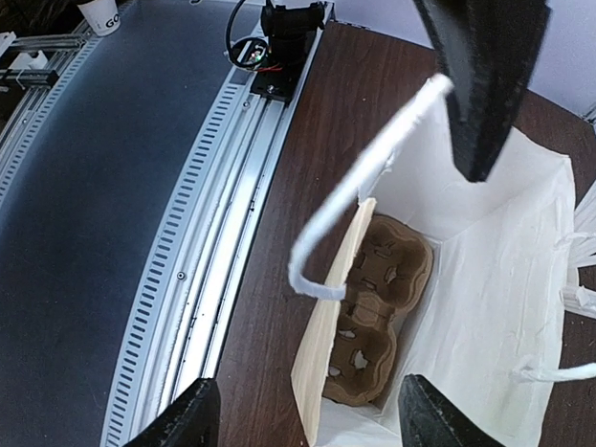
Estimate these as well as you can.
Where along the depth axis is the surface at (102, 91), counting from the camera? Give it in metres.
The camera is 0.484m from the surface at (102, 91).
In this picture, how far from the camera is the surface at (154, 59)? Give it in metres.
Close to 0.510m.
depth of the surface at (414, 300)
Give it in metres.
That's 0.350m.
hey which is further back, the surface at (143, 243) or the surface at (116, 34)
The surface at (116, 34) is the more distant one.
